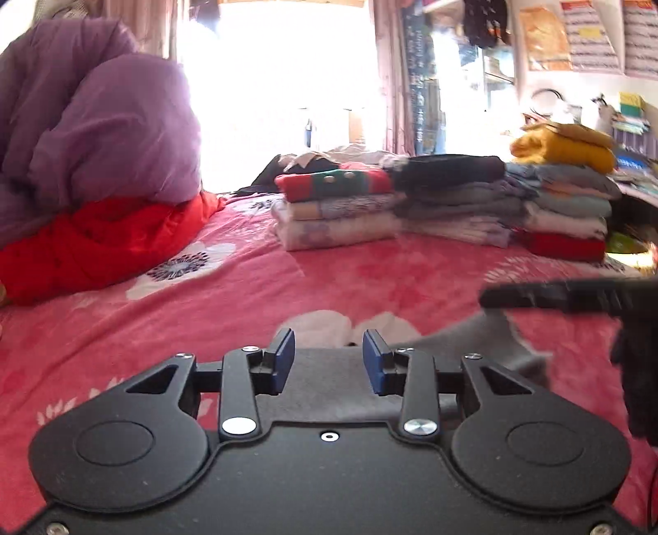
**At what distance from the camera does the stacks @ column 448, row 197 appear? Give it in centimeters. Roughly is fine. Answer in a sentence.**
Relative to the camera, the stacks @ column 448, row 197 sits at a depth of 51 centimetres.

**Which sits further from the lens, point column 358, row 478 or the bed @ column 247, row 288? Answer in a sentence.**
Checking the bed @ column 247, row 288 against point column 358, row 478, the farther from the camera turns out to be the bed @ column 247, row 288.

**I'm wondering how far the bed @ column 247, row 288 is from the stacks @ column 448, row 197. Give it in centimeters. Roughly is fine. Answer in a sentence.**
Measured point to point, the stacks @ column 448, row 197 and the bed @ column 247, row 288 are 37 centimetres apart.

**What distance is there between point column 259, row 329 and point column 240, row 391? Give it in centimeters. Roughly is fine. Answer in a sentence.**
In the real scene, point column 259, row 329 and point column 240, row 391 are separated by 26 centimetres, point to point.

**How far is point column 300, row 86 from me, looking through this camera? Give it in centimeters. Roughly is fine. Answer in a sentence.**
The camera is separated from point column 300, row 86 by 292 centimetres.

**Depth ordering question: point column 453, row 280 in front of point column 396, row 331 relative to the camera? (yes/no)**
no

